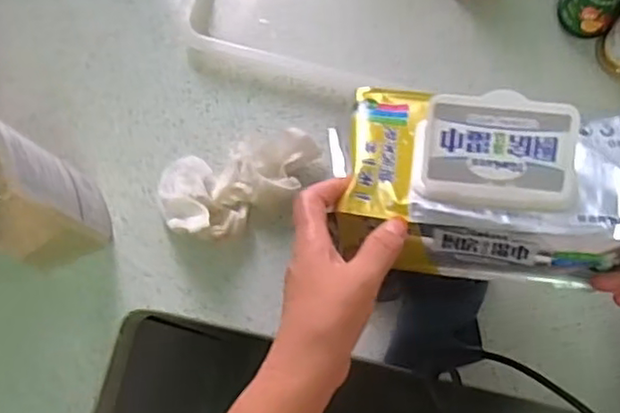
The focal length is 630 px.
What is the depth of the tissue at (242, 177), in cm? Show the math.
Edges: (160, 209), (325, 162)
True size ≈ 15.2 cm
Size in pixels = √((325 − 160)² + (209 − 162)²) = 172 px
Distance = focal length × true size ÷ size in pixels = 630 × 15.2 ÷ 172 = 55.7 cm
